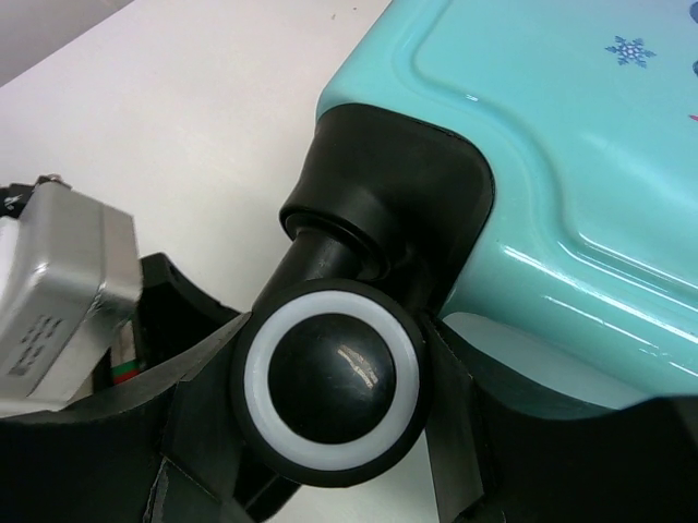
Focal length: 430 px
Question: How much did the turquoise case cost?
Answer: I can't tell its price from the photo.

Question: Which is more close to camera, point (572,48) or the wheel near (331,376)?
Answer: The wheel near (331,376)

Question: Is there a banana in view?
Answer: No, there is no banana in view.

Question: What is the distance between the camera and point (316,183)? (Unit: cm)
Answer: About 14.1 cm

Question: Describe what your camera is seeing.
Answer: Black gripper jaws are closed around a black wheel with a white ring, attached by a black corner piece to a shiny turquoise case lying on a white surface.

